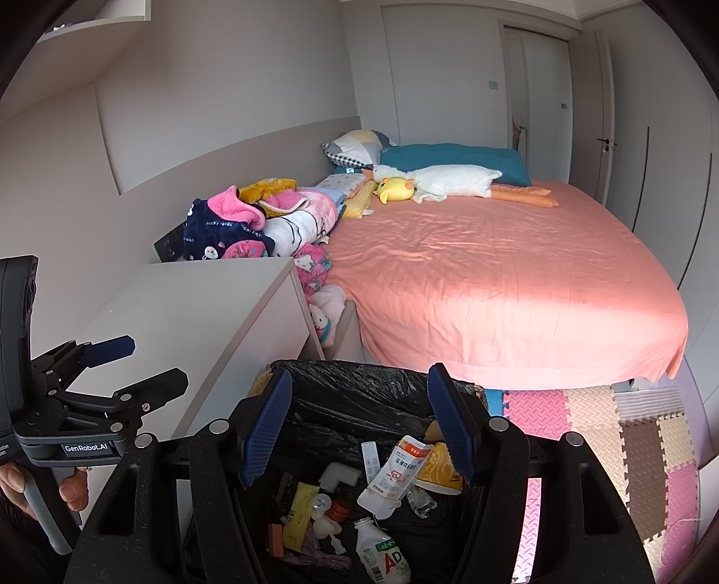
### Estimate the distance that separates the surface at [417, 203] and the surface at [281, 297]. Tell me briefly.
~44.5 inches

### Can you tell how much farther the camera is from the surface at [417, 203] than from the surface at [581, 311]? Tell me briefly.
That's about 27.0 inches.

### Tell me the distance from the camera to the surface at [281, 297]. Tell me briefly.
Approximately 17.8 inches.

### camera to the surface at [402, 411] distance pls
Tell me briefly.
About 15.0 inches from the camera.

### How far away does the surface at [138, 370] sit from the point where this was shot? Tell me briefly.
Maybe 11.7 inches.

### Say the depth of the surface at [491, 356]. Tell me briefly.
Roughly 33.2 inches.

